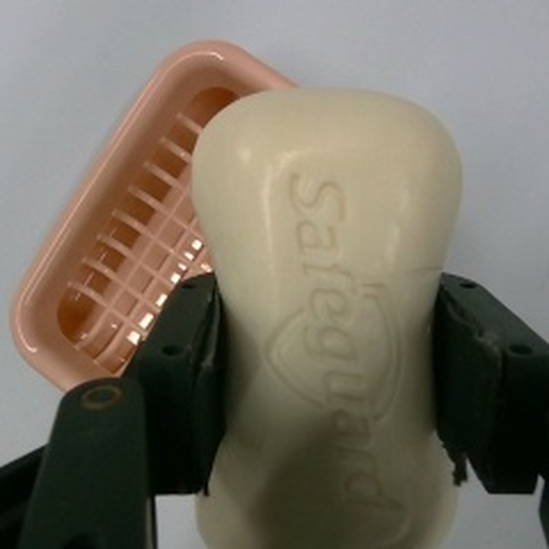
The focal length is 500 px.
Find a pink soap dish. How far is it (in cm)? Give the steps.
Location: (124, 245)
Opposite edges: (50, 378), (251, 56)
Apparent size = √((251 − 50)² + (378 − 56)²) = 380 px
Physical size ≈ 12.3 cm
Depth = focal length × physical size / apparent size = 500 × 12.3 / 380 = 16.2 cm
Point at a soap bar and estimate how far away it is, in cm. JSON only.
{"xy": [328, 172], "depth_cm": 8.0}
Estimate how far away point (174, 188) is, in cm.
17.3
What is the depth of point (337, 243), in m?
0.080
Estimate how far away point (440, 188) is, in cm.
8.3
